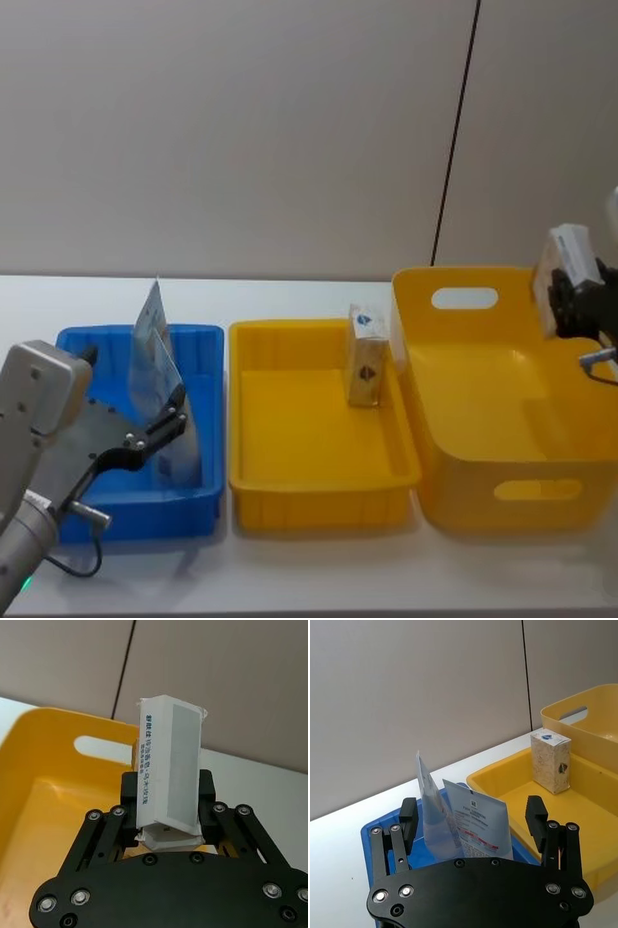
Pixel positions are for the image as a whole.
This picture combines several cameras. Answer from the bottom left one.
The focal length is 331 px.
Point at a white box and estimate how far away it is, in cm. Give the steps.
Position in the image: (169, 747)
Opposite edges: (138, 772), (199, 773)
Span in pixels = sqrt((199 - 138)^2 + (773 - 772)^2) = 61 px
Physical span ≈ 2.9 cm
Depth = focal length * physical span / span in pixels = 331 * 2.9 / 61 = 15.7 cm
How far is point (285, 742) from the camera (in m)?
0.519
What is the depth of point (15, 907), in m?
0.317
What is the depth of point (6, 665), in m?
0.480
